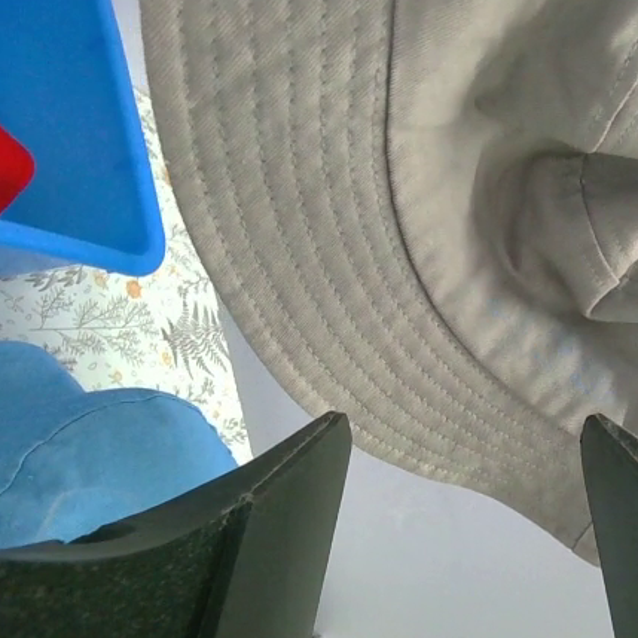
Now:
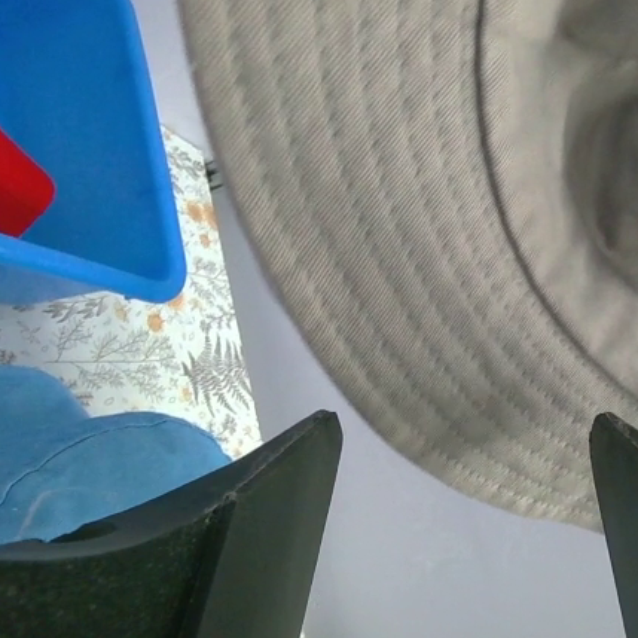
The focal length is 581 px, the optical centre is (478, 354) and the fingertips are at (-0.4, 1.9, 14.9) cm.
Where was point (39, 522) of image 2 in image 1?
[53, 489]
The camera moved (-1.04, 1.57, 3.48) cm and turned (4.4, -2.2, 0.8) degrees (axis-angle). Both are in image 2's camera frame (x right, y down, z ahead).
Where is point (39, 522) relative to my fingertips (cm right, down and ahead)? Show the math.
Same point in image 1: (53, 489)
Lens distortion: small
Corrected for the turn = (53, 489) rotated by (-4.4, 2.2, -0.8) degrees = (80, 538)
Disparity in x = 80 - 39 = 41 px
Pixels from centre = 80 - 478 = -398 px
Depth = (focal length · move right - pixels from centre · move ahead) / disparity = (581 · (-1.04) - (-398) · 3.48) / 41 = (-604.24 - (-1385.04)) / 41 = 780.8 / 41 = 19.0 cm
Right of the camera ≈ -14.6 cm
Down from the camera ≈ 5.6 cm
Offset = (right, down, depth) - fingertips = (-14.6, 5.6, 19.0) - (-0.4, 1.9, 14.9) = (-14.2, 3.7, 4.1) cm
Between the fingers? no
